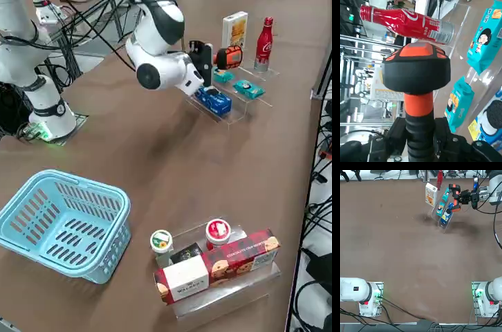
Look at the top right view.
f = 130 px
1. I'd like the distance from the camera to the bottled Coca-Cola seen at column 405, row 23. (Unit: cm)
about 25.1 centimeters
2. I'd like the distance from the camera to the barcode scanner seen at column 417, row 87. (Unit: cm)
about 8.9 centimeters
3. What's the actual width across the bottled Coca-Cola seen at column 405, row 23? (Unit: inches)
about 2.0 inches
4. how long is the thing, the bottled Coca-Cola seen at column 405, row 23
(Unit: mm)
about 185 millimeters
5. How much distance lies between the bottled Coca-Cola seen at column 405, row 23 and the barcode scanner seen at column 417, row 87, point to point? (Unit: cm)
about 20.5 centimeters
